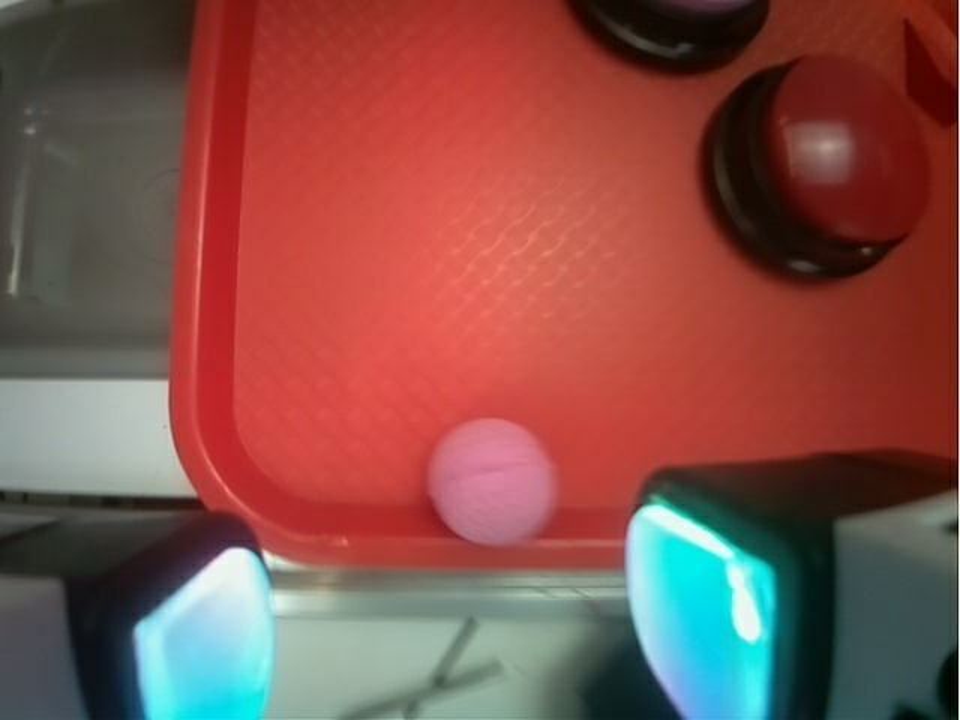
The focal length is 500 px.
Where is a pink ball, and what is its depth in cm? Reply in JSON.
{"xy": [492, 479], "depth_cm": 15.5}
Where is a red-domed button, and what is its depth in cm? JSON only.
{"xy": [840, 156], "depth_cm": 16.8}
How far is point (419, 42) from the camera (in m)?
0.198
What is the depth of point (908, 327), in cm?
19.6
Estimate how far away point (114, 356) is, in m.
0.197
